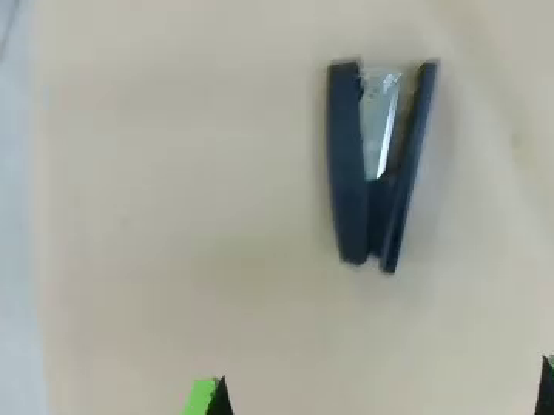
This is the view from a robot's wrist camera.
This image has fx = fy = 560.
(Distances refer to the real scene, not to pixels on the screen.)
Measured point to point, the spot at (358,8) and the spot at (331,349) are 21 centimeters apart.
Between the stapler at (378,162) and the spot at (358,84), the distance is 5 centimeters.
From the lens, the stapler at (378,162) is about 31 centimeters away.
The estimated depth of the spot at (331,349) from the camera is 35 centimeters.
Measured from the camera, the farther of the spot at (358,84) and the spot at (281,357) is the spot at (281,357).
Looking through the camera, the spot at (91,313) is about 36 centimeters away.
